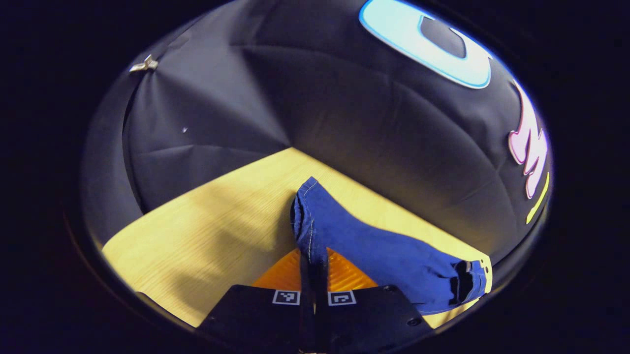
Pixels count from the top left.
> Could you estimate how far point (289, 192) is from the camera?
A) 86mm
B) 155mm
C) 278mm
C
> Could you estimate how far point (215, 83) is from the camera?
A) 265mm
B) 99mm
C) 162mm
A
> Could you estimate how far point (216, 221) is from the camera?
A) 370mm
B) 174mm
B
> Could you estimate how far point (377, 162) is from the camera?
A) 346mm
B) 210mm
A
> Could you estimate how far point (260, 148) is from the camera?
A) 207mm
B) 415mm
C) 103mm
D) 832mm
B
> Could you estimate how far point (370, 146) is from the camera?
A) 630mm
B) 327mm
B
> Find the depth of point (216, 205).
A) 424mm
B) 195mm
B
